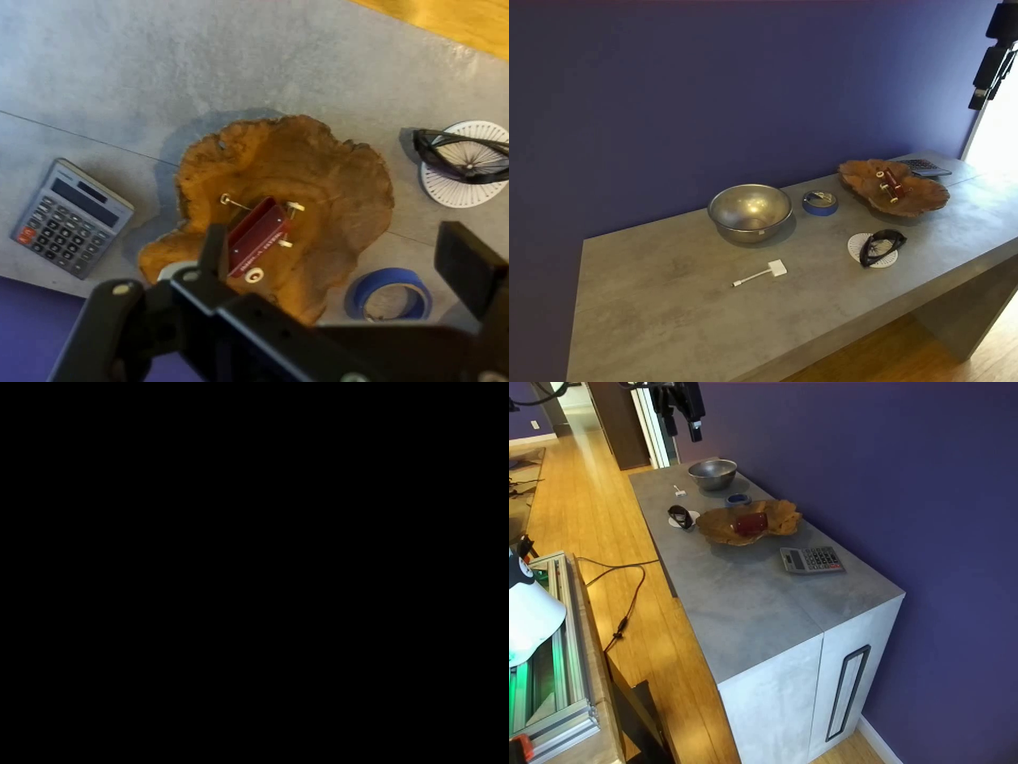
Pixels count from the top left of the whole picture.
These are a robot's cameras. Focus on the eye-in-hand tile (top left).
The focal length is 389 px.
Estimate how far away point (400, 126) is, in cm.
43.5
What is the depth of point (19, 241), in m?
0.481
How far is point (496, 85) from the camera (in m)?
0.419
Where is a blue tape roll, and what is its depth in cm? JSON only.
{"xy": [392, 275], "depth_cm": 50.1}
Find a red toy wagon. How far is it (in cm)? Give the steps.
Pixel: (256, 239)
Edges: (257, 281), (262, 200)
Size in the image = √((262 − 257)² + (281 − 200)²) = 81 px
Physical size ≈ 9.6 cm
Depth = focal length × physical size ÷ size in the image = 389 × 9.6 ÷ 81 = 46.1 cm
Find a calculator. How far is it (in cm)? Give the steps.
Pixel: (74, 217)
Edges: (35, 197), (110, 242)
Size in the image = √((110 − 35)² + (242 − 197)²) = 87 px
Physical size ≈ 10.1 cm
Depth = focal length × physical size ÷ size in the image = 389 × 10.1 ÷ 87 = 45.2 cm
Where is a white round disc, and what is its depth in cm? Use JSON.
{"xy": [463, 196], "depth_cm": 46.2}
